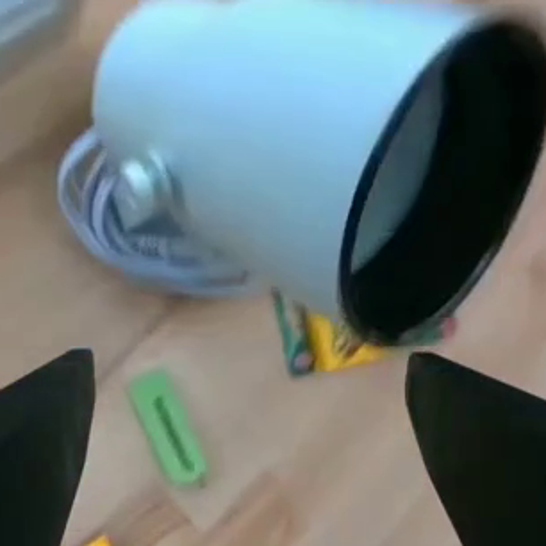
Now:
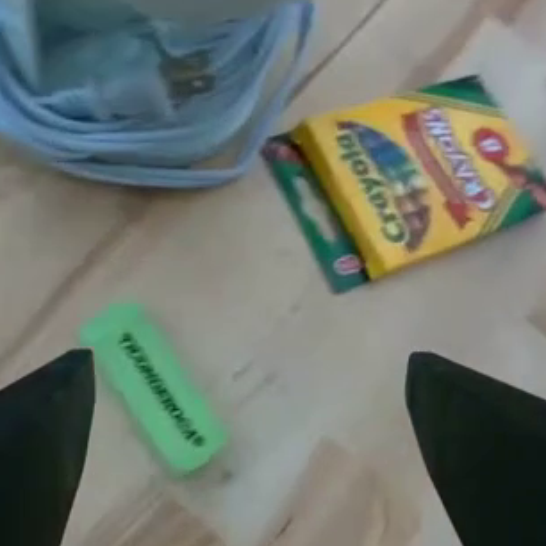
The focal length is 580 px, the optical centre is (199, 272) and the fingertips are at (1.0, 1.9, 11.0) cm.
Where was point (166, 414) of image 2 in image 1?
[173, 448]
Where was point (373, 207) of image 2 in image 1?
[329, 327]
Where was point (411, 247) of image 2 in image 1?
[346, 357]
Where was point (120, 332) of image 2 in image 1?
[153, 395]
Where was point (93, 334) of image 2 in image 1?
[136, 392]
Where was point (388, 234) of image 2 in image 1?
[334, 346]
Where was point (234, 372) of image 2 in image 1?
[218, 424]
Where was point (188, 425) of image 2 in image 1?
[185, 455]
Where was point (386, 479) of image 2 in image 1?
[295, 498]
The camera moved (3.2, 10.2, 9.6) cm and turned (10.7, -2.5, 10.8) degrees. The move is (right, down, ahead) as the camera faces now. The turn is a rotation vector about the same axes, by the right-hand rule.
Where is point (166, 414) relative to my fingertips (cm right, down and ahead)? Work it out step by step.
Match in image 1: (173, 448)
Lens distortion: small
Without the rotation = (173, 448) rotated by (-10.7, 2.5, -10.8) degrees = (244, 574)
Disparity in y = 574 - 414 = 160 px
Pixels from centre = 574 - 272 = 302 px
Depth = (focal length * move down - pixels from centre * move ahead) / disparity = (580 * 10.2 - 302 * 9.6) / 160 = (5916 - 2899.2) / 160 = 3016.8 / 160 = 18.9 cm
Right of the camera = (x - centre x) * depth / focal length = (166 - 199) * 18.9 / 580 = -1.1 cm
Down from the camera = (y - centre y) * depth / focal length = (414 - 272) * 18.9 / 580 = 4.6 cm
From the fingertips = (right, down, depth) - fingertips = (-1.1, 4.6, 18.9) - (1.0, 1.9, 11.0) = (-2.1, 2.7, 7.9) cm
Would the fingertips close on that exact spot? no
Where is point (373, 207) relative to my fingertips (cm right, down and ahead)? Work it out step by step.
Match in image 1: (329, 327)
Lens distortion: small
Without the rotation = (329, 327) rotated by (-10.7, 2.5, -10.8) degrees = (379, 411)
Disparity in y = 411 - 207 = 204 px
Pixels from centre = 411 - 272 = 139 px
Depth = (focal length * move down - pixels from centre * move ahead) / disparity = (580 * 10.2 - 139 * 9.6) / 204 = (5916 - 1334.4) / 204 = 4581.6 / 204 = 22.5 cm
Right of the camera = (x - centre x) * depth / focal length = (373 - 199) * 22.5 / 580 = 6.8 cm
Down from the camera = (y - centre y) * depth / focal length = (207 - 272) * 22.5 / 580 = -2.5 cm
From the fingertips = (right, down, depth) - fingertips = (6.8, -2.5, 22.5) - (1.0, 1.9, 11.0) = (5.8, -4.4, 11.5) cm
Would the fingertips close on that exact spot? no
